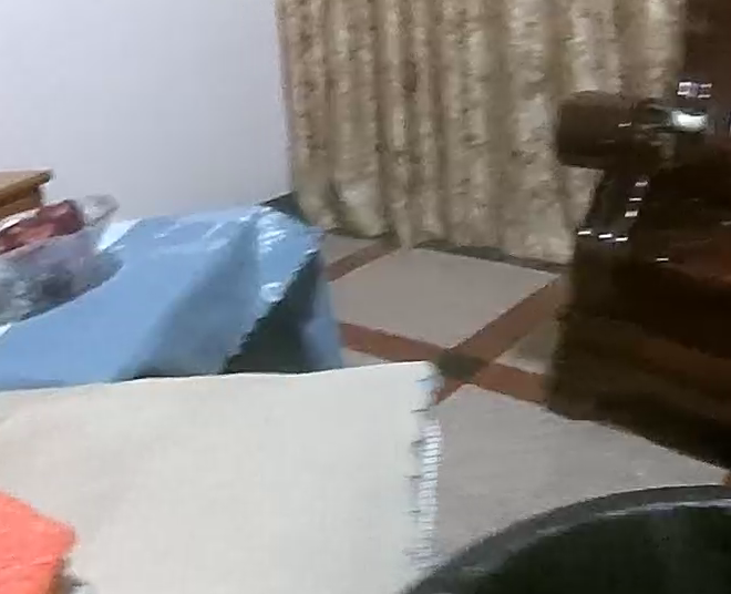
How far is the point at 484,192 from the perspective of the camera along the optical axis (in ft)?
7.40

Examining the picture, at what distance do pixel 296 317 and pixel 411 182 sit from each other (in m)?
1.41

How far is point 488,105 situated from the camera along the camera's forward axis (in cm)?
214.4

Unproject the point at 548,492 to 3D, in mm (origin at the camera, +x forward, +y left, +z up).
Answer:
(1107, -317, -330)

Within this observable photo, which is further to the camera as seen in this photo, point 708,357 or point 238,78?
point 238,78

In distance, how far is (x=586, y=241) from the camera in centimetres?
120.7

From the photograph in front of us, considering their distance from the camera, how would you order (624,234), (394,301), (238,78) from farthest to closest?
(238,78)
(394,301)
(624,234)

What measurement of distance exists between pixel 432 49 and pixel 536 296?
91.8cm

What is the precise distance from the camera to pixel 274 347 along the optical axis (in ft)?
3.39

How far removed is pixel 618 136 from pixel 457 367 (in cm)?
68.2

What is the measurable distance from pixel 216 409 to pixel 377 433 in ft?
0.41

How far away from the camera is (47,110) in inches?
74.84

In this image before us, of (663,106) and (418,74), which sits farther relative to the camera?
(418,74)

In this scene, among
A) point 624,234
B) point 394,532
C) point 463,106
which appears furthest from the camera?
point 463,106

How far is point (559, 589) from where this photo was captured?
28.6 centimetres

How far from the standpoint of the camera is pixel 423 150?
2339mm

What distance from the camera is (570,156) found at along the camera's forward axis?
117.7 centimetres

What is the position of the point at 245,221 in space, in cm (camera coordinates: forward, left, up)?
(101.6, 18.0, 11.7)

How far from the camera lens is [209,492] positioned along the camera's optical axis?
399 mm

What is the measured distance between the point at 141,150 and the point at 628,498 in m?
2.17

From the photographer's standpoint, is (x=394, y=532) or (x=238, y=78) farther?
(x=238, y=78)

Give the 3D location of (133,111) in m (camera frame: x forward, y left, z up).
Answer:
(2.147, 0.770, 0.645)

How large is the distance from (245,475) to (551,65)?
6.190ft
